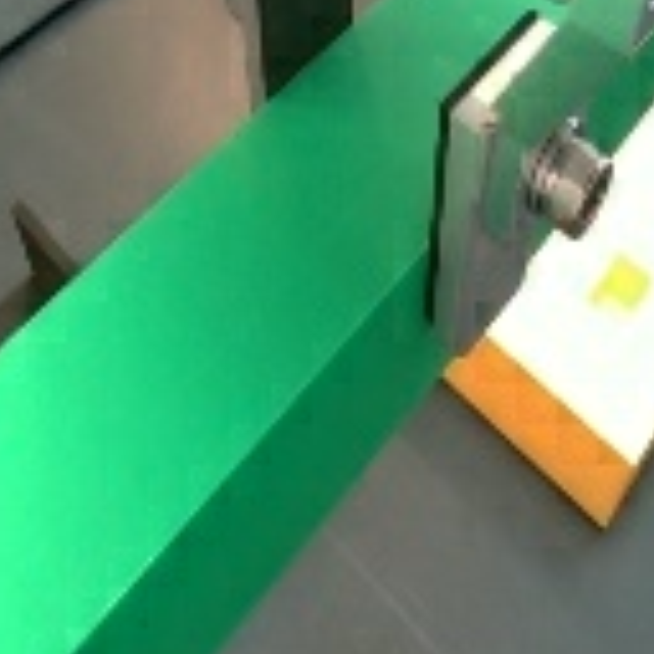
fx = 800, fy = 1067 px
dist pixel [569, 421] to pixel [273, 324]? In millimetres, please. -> ~277 millimetres
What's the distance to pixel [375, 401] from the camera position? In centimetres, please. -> ~15 centimetres
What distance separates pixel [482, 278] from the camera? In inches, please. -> ~6 inches
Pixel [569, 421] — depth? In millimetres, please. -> ~379 millimetres
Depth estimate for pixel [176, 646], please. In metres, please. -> ~0.13 metres
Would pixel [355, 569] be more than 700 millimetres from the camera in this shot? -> no
